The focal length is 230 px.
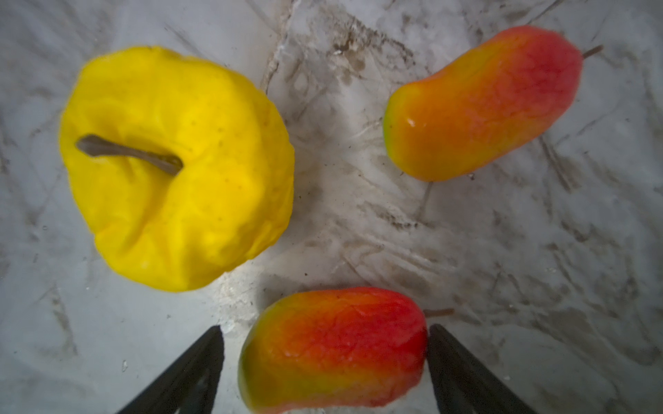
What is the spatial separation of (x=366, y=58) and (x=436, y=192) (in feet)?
0.246

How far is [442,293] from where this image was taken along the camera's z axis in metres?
0.122

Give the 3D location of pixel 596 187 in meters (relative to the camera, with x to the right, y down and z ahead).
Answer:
(0.144, -0.009, 0.123)

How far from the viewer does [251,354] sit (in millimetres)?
90

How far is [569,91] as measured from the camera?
8.4 cm

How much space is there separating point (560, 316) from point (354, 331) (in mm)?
121

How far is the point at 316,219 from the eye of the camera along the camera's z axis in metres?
0.121

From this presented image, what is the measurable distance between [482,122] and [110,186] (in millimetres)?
114

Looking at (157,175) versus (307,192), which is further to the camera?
(307,192)

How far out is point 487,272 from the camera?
123 millimetres

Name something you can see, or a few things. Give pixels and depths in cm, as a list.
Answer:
- bumpy yellow fruit (180, 171): 6.2 cm

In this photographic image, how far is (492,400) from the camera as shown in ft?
0.194

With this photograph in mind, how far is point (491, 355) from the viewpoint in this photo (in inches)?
4.86

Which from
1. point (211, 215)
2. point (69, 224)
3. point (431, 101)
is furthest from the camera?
point (69, 224)

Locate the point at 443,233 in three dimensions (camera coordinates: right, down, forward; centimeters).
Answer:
(6.2, 1.4, 12.2)

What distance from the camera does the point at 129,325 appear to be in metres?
0.120

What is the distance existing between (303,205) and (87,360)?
0.134 meters

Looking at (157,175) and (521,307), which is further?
(521,307)
